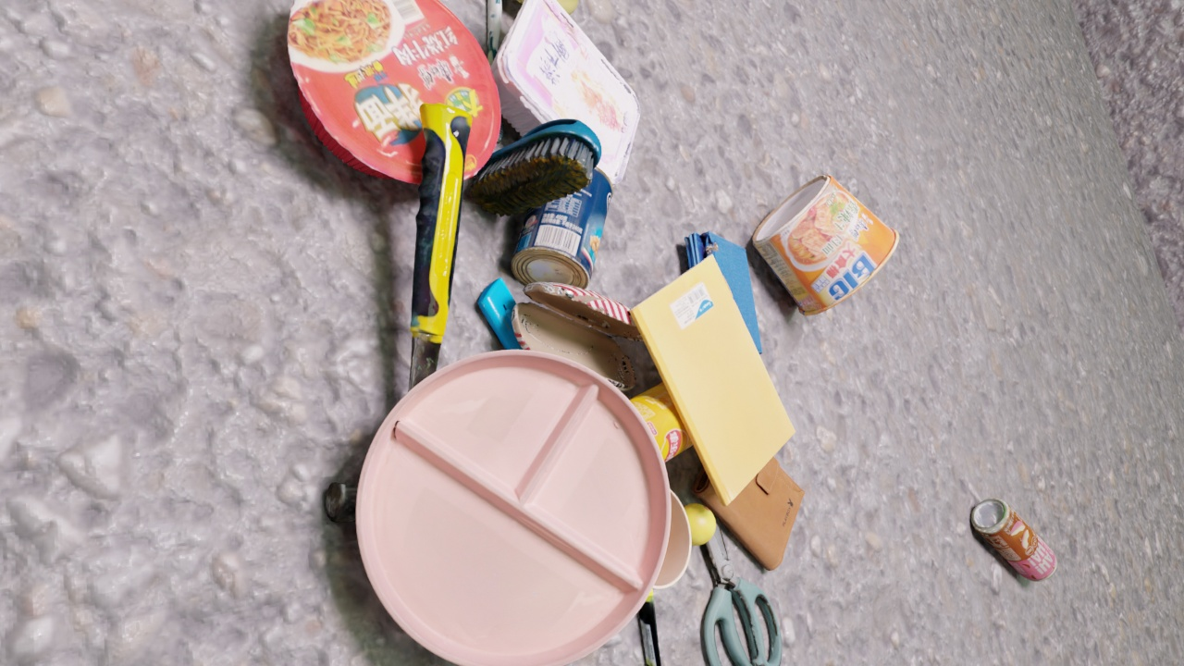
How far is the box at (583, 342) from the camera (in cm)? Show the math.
Edge pixels: (511, 319), (634, 371)
Actual size: about 12.2 cm
Apparent size = sqrt((634 - 511)^2 + (371 - 319)^2) = 134 px
Focal length: about 850 px
Depth = focal length * actual size / apparent size = 850 * 12.2 / 134 = 77.4 cm
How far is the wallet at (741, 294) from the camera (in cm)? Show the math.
Edge pixels: (685, 241), (759, 334)
Actual size: about 13.5 cm
Apparent size = sqrt((759 - 685)^2 + (334 - 241)^2) = 119 px
Depth = focal length * actual size / apparent size = 850 * 13.5 / 119 = 96.4 cm
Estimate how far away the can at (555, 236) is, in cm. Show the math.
Edge pixels: (596, 169), (568, 284)
Actual size: about 11.2 cm
Apparent size = sqrt((596 - 568)^2 + (284 - 169)^2) = 118 px
Depth = focal length * actual size / apparent size = 850 * 11.2 / 118 = 80.7 cm
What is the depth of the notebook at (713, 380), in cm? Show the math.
Edge pixels: (671, 281), (760, 470)
Actual size: about 20.2 cm
Apparent size = sqrt((760 - 671)^2 + (470 - 281)^2) = 209 px
Depth = focal length * actual size / apparent size = 850 * 20.2 / 209 = 82.2 cm
